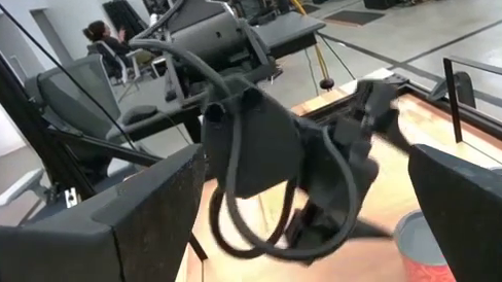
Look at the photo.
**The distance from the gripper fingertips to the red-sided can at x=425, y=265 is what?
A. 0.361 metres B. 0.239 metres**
B. 0.239 metres

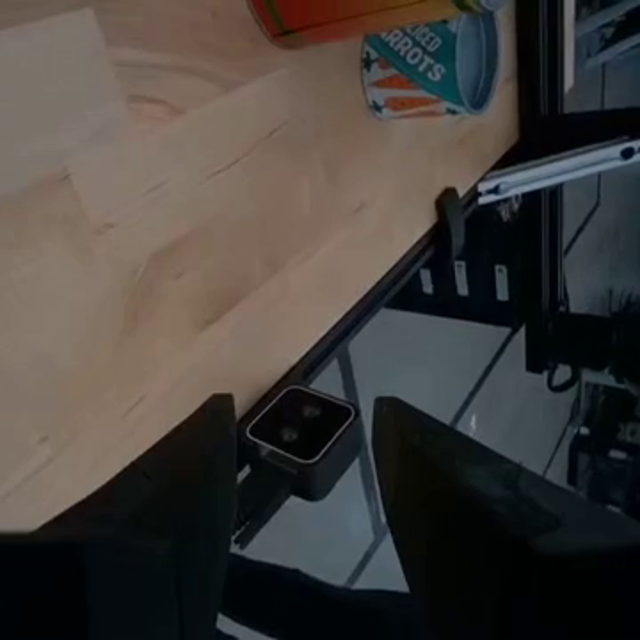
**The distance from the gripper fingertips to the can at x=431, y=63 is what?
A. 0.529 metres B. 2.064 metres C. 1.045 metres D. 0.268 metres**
D. 0.268 metres

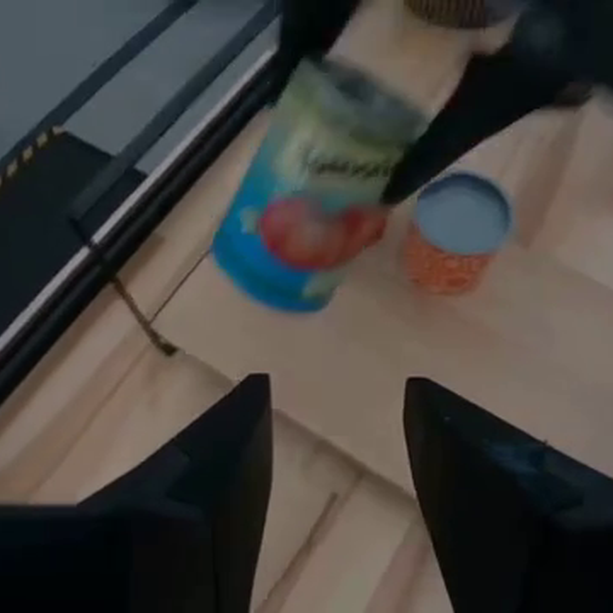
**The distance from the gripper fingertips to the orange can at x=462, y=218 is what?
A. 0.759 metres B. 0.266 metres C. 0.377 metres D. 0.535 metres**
B. 0.266 metres

